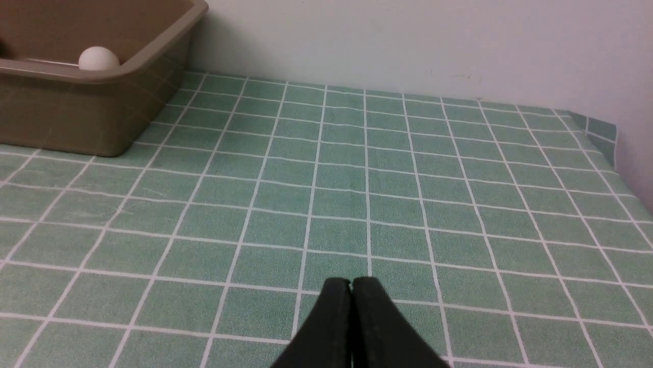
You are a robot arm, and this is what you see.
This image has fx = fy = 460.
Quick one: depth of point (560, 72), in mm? About 560 millimetres.
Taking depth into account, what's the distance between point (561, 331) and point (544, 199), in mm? Around 151 millimetres, point to point.
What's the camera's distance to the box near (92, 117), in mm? Estimated at 369 millimetres.
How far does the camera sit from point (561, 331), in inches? The depth is 12.1 inches.
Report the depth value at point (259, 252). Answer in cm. Roughly 33.3 centimetres.
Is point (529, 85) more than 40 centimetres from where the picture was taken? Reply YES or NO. YES.
